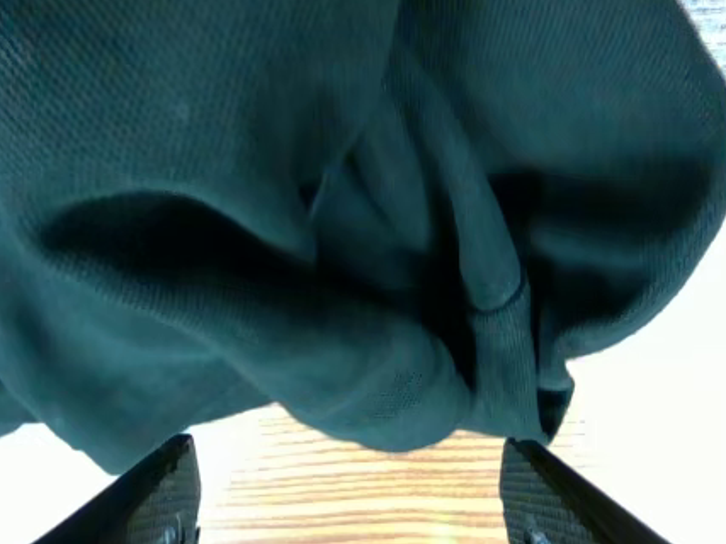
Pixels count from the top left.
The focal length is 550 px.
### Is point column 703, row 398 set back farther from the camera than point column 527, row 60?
yes

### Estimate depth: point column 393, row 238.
approximately 5.8 inches

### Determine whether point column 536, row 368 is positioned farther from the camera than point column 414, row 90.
yes

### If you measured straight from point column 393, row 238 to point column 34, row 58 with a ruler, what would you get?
approximately 3.6 inches

